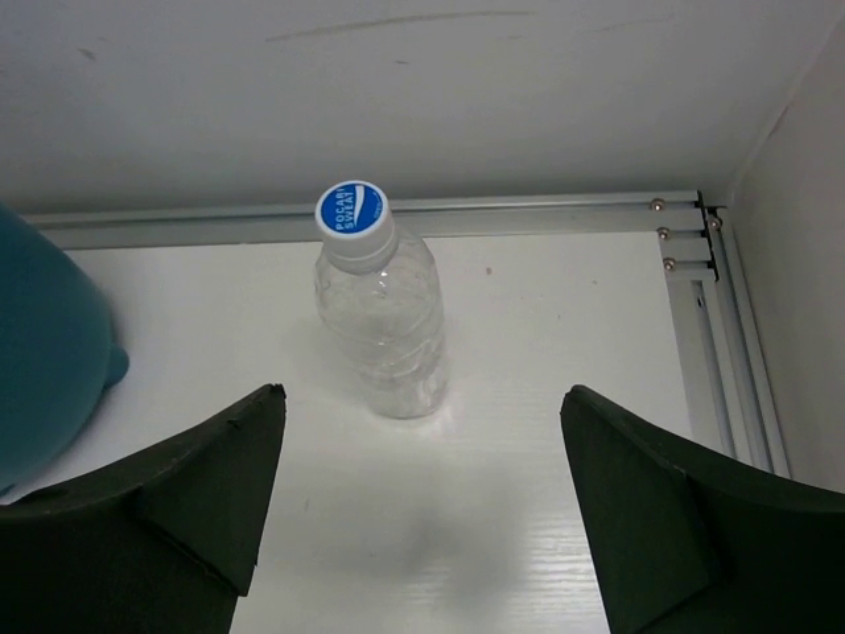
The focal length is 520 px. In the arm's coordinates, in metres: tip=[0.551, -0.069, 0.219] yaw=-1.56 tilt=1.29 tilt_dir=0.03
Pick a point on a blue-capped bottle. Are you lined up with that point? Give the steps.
Blue-capped bottle: pixel (379, 304)
Going straight down, the gripper lands at: (458, 493)
Gap right in the image ≈ -0.026 m
Gap up in the image ≈ 0.062 m
Image right, in the arm's axes = (cos(yaw), sin(yaw)) = (cos(-1.56), sin(-1.56)) = (0.011, -1.000)
Image up, in the arm's axes = (-sin(yaw), cos(yaw)) = (1.000, 0.011)
Move = gap right × image right + gap up × image up = -0.026 × (0.011, -1.000) + 0.062 × (1.000, 0.011) = (0.062, 0.027) m
Target = tip + move = (0.551, -0.069) + (0.062, 0.027) = (0.613, -0.042) m
Distance to move = √(0.062² + 0.027²) = 0.068 m
Lined up (within 0.02 m)? 0.068 ≥ 0.02, so no
